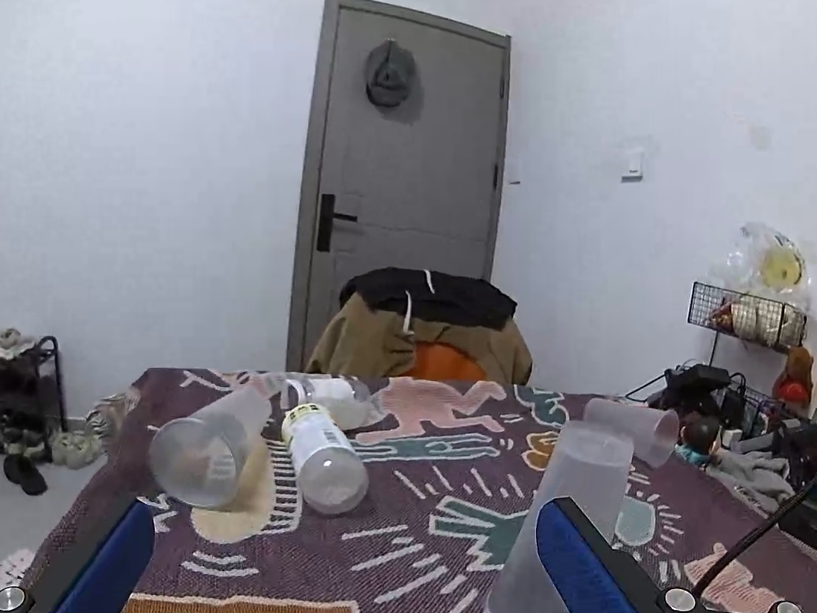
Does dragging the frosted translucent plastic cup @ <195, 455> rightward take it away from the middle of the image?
no
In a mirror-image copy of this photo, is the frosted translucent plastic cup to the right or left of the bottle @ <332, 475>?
right
